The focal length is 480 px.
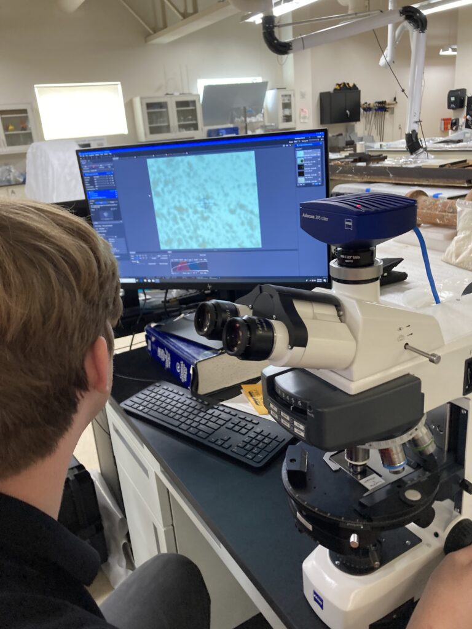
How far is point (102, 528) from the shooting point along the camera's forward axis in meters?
1.60

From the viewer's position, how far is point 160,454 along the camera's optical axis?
2.98 feet

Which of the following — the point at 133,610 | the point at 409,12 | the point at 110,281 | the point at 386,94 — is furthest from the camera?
the point at 386,94

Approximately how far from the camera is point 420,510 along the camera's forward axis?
567mm

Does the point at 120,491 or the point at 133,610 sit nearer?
the point at 133,610

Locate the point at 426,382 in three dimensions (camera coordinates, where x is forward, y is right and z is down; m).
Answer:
(0.56, 0.22, 0.08)

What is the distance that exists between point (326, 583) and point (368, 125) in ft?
25.4

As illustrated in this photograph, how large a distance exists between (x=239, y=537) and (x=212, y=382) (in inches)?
16.8

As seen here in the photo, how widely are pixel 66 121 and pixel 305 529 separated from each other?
6.49 m

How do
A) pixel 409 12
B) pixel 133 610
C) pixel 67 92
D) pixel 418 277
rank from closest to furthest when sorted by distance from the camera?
pixel 133 610 → pixel 418 277 → pixel 409 12 → pixel 67 92

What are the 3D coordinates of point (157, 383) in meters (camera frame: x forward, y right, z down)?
(1.15, -0.19, 0.17)

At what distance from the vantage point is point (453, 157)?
3.54 metres

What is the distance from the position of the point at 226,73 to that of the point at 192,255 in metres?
6.53

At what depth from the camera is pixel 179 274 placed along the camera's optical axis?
1.27 meters

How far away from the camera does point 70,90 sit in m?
5.95

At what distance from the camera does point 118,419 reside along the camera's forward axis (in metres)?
1.16

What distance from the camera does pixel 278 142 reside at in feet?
3.47

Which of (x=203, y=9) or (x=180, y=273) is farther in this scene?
(x=203, y=9)

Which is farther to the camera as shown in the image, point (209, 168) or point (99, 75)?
point (99, 75)

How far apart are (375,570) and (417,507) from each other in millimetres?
93

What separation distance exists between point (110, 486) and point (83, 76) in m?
5.62

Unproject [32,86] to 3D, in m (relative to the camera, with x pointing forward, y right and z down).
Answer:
(5.53, -2.34, -2.62)

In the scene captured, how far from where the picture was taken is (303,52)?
6.16 metres
